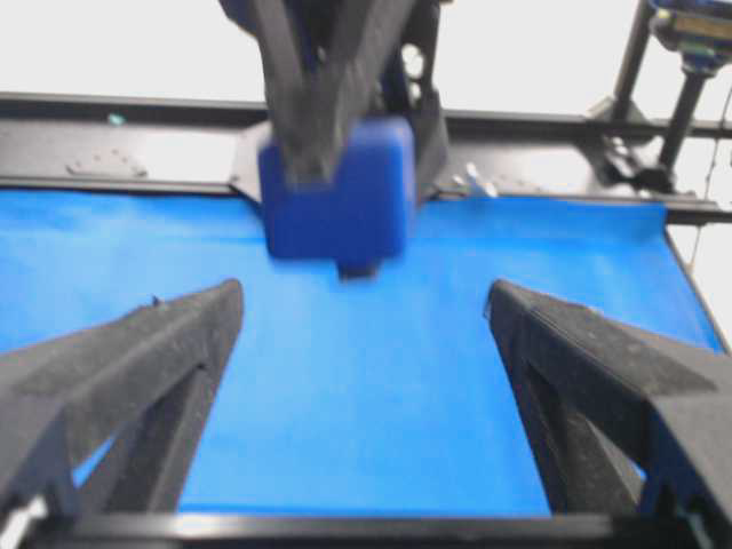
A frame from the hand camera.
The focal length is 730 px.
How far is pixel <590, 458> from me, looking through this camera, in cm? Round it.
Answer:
13
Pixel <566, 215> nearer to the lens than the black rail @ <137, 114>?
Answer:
Yes
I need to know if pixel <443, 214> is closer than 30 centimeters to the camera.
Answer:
No
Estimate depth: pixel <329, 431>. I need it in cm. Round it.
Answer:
49
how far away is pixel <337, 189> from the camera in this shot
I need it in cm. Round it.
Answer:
20
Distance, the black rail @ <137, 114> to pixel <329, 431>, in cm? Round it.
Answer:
48
